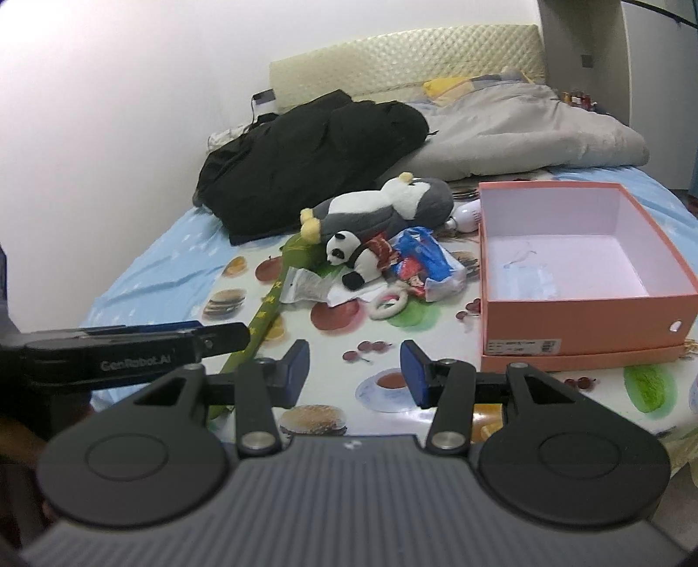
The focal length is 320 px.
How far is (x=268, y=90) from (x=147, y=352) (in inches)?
93.88

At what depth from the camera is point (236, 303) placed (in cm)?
62.4

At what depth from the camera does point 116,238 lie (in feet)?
4.02

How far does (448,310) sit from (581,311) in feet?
0.75

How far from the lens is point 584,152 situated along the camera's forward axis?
0.74 meters

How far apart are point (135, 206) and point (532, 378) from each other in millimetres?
1758

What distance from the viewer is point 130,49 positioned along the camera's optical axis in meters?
1.12

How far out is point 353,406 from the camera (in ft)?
1.27

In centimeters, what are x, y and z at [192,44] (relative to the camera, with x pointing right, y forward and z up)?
(-113.3, 162.3, 156.2)

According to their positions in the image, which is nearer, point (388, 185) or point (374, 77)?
point (388, 185)

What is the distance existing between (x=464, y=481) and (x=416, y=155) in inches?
32.33

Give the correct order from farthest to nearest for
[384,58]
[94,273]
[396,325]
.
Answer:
[384,58] → [94,273] → [396,325]

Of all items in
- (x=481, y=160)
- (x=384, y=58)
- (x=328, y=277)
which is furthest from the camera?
(x=384, y=58)

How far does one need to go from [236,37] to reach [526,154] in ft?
7.11

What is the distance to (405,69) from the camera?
1.75 metres

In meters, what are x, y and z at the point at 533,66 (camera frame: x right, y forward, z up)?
(1.124, 1.516, 1.287)

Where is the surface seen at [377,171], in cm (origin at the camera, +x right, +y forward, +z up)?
(5.4, 77.8, 24.6)

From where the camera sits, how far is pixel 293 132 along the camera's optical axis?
84.7 cm

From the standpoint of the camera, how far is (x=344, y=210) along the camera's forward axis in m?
0.63

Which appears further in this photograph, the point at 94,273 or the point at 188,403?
the point at 94,273

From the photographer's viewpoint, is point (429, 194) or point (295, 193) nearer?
point (429, 194)

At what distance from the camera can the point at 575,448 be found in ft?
0.15

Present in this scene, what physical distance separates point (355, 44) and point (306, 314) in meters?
1.91
